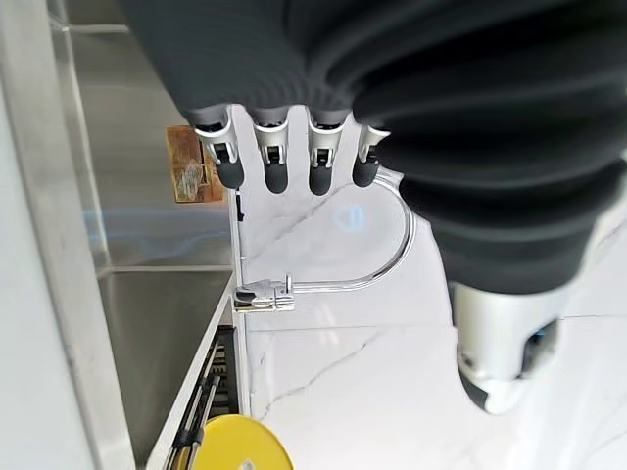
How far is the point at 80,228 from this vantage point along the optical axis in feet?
0.37

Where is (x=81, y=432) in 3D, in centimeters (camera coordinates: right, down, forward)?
(-8.6, 6.6, 11.1)

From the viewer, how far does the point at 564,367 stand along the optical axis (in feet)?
2.49

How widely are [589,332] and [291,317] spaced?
71.0 cm

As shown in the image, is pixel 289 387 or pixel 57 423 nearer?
pixel 57 423

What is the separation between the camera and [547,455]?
2.781 ft

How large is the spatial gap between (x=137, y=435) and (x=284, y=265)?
47.3 centimetres

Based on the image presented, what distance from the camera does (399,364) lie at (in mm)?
748

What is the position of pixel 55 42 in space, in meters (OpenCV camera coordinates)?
(-0.321, -0.254, 0.367)

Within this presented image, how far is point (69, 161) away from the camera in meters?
0.11

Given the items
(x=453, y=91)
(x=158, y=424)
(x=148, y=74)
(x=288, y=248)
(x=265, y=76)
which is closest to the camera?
(x=453, y=91)

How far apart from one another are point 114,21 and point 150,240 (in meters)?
0.31

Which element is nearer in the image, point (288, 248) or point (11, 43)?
point (11, 43)

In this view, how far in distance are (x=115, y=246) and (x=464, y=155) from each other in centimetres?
56.1

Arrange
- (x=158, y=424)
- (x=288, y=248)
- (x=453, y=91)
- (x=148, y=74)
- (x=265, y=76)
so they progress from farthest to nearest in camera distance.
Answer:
(x=288, y=248), (x=148, y=74), (x=158, y=424), (x=265, y=76), (x=453, y=91)

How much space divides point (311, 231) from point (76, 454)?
0.55m

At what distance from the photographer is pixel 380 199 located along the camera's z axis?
24.99 inches

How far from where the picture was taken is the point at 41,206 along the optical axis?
9.5 centimetres

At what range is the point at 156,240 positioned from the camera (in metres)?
0.51

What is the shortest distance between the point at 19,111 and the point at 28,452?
0.10 metres

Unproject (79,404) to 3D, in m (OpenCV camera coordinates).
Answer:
(-0.086, 0.055, 0.110)

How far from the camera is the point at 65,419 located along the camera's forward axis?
10.3 centimetres
